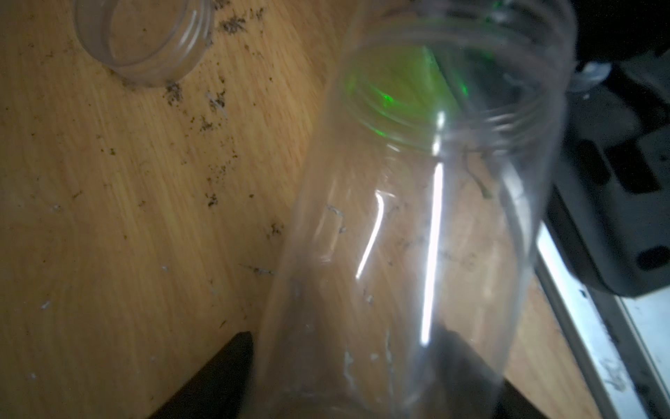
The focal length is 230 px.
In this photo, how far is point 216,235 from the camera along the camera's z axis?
110 mm

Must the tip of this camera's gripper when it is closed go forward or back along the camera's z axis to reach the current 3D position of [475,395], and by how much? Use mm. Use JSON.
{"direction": "back", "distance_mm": 19}

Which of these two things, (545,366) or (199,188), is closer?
(545,366)

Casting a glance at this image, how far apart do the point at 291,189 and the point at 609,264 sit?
127 mm

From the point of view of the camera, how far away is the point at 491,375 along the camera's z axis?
7.6 centimetres

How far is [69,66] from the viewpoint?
12.8cm

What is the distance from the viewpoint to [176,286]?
110 mm

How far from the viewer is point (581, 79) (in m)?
0.09

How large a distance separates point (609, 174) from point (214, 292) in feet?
0.53

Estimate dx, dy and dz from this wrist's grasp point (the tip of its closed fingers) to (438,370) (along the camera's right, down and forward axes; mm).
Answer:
(36, 6, -5)

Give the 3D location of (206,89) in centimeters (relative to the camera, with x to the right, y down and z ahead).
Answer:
(-6.9, -5.8, 11.8)

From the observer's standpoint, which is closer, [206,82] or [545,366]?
[545,366]

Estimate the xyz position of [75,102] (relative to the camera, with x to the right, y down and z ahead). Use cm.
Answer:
(-14.4, -5.5, 12.6)

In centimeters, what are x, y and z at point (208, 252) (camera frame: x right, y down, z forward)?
(-6.3, 1.8, 11.0)

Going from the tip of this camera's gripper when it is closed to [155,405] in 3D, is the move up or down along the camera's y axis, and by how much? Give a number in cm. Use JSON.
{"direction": "down", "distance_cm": 3.1}

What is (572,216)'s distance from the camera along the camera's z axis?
0.09 metres

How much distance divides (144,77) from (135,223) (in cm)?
7.2

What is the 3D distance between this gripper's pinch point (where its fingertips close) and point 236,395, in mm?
41

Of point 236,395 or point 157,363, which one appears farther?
point 157,363

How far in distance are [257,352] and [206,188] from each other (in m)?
0.07

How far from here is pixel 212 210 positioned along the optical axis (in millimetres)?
112

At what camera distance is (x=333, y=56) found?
11.1 centimetres

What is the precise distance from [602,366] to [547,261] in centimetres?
4.0

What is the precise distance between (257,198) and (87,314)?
100 millimetres

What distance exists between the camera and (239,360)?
3.17 inches
